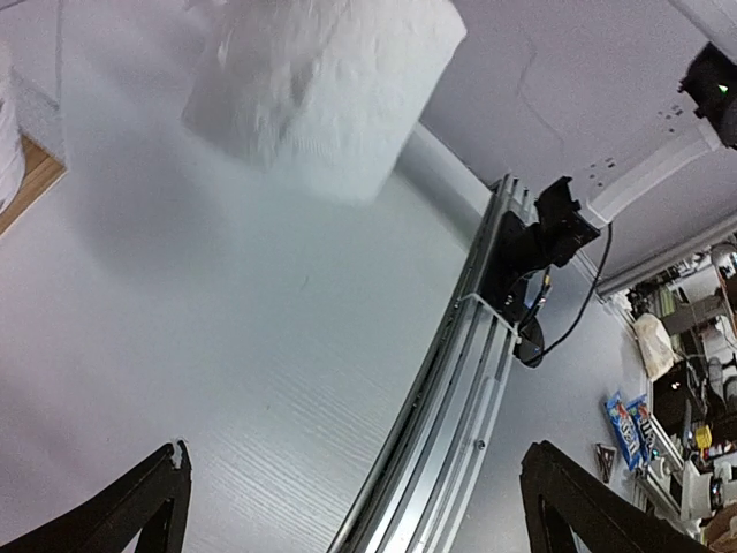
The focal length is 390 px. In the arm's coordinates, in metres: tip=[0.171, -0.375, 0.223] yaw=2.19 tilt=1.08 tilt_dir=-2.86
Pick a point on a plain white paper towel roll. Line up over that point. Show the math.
Plain white paper towel roll: at (313, 89)
Going straight down, the gripper lands at: (203, 467)
Gap right in the image ≈ -0.025 m, after correcting for the viewing angle (in raw pixels, the point is right of the landing spot)
Gap up in the image ≈ 0.138 m
Image right, in the arm's axes = (cos(yaw), sin(yaw)) = (cos(2.19), sin(2.19)) = (-0.580, 0.814)
Image up, in the arm's axes = (-sin(yaw), cos(yaw)) = (-0.814, -0.580)
Move = gap right * image right + gap up * image up = -0.025 * (-0.580, 0.814) + 0.138 * (-0.814, -0.580) = (-0.098, -0.100) m
New position = tip + move = (0.171, -0.375) + (-0.098, -0.100) = (0.073, -0.475) m
Distance to move = sqrt((-0.098)^2 + (-0.100)^2) = 0.140 m
Already lined up (within 0.02 m)? 0.140 >= 0.02, so no
